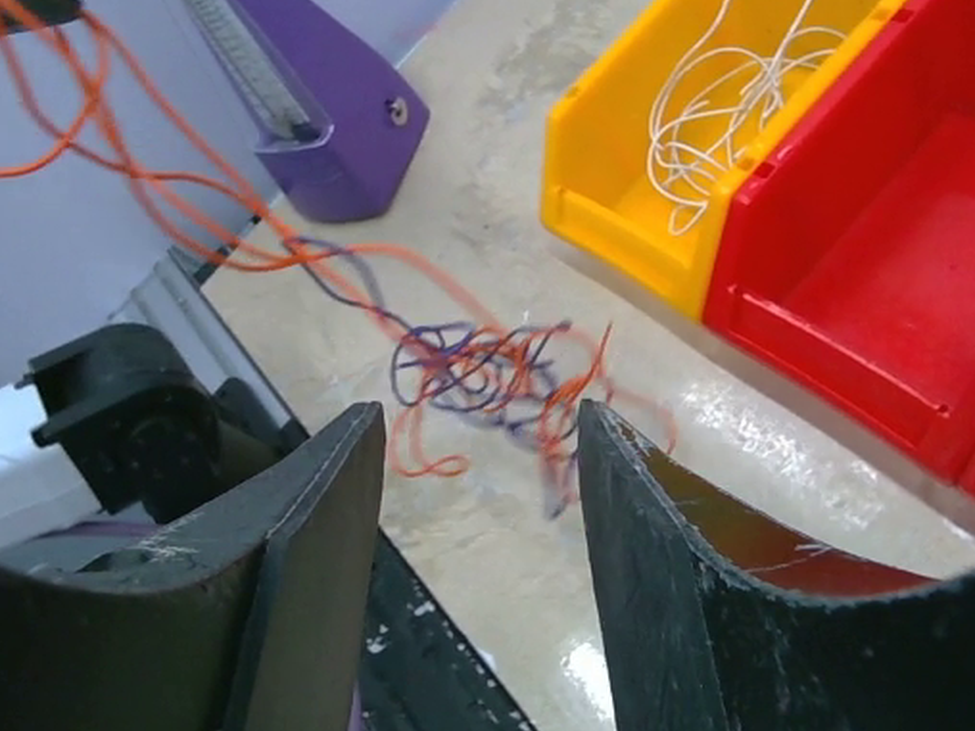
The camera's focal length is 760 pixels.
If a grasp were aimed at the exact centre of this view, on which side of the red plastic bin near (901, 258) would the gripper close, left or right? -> left
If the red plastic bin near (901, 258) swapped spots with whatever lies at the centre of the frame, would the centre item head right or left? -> right
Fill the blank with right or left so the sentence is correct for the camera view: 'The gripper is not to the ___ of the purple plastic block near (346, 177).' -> left
